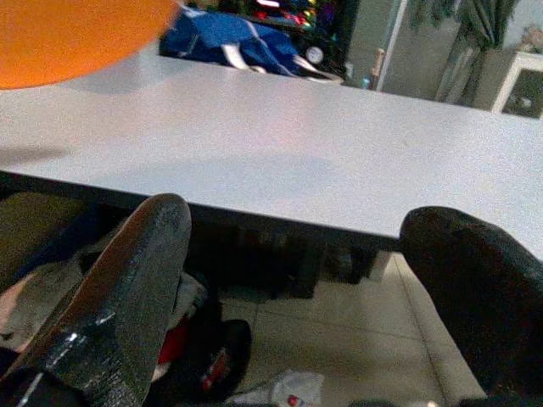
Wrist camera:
For this image, determine the depth of the spot at (x=129, y=198). Report lengths in mm.
264
From this vantage point, how far off is the spot at (x=406, y=161), in mm?
406
Could you estimate how far the spot at (x=198, y=188) is from the camera, in mm?
273
I'd like the distance from the camera to the spot at (x=501, y=253). Report lengths in mm.
69
Find the depth of the spot at (x=279, y=214). Report lengths in mm.
260
I need to know if the spot at (x=327, y=66) is closer than 2000 mm to the camera. Reply YES or NO.
YES
How far back from the lens is the spot at (x=147, y=222), in mm?
79
